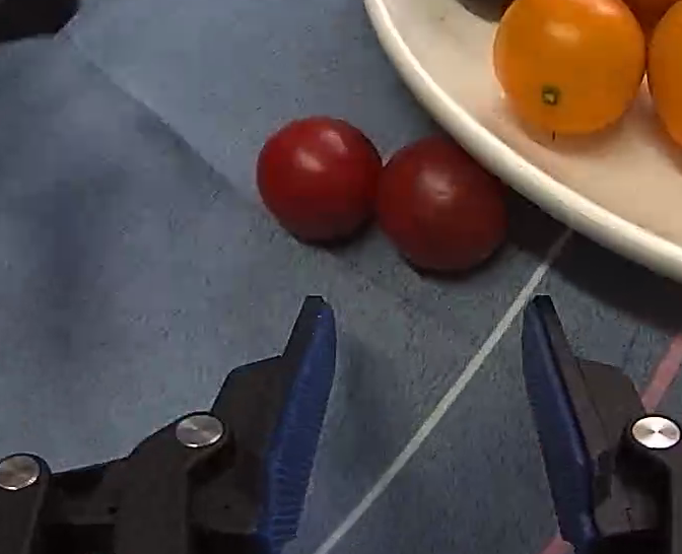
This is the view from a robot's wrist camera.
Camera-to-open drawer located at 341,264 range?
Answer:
I can't find the open drawer in this picture.
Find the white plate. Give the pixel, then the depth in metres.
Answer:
408,35, 0.144 m
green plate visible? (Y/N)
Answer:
N
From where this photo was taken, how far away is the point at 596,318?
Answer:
The point at 596,318 appears at a camera distance of 0.136 m.
